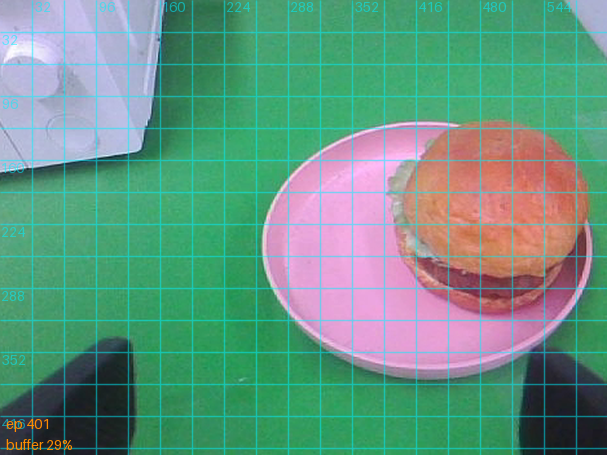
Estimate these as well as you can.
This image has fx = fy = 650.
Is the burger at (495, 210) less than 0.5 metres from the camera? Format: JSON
{"answer": true}
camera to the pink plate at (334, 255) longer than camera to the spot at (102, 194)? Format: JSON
{"answer": false}
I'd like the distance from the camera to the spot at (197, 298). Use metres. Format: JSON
{"answer_m": 0.436}
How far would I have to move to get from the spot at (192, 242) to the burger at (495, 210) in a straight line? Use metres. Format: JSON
{"answer_m": 0.234}
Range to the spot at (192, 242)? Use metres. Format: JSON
{"answer_m": 0.467}
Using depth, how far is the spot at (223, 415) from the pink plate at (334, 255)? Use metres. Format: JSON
{"answer_m": 0.122}
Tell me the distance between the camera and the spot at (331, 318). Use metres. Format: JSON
{"answer_m": 0.391}
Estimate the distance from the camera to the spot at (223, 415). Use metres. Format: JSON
{"answer_m": 0.384}
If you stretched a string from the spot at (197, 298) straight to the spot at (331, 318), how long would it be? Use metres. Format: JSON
{"answer_m": 0.099}
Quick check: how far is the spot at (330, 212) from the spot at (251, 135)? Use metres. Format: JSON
{"answer_m": 0.121}
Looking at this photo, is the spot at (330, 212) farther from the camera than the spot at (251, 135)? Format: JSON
{"answer": false}
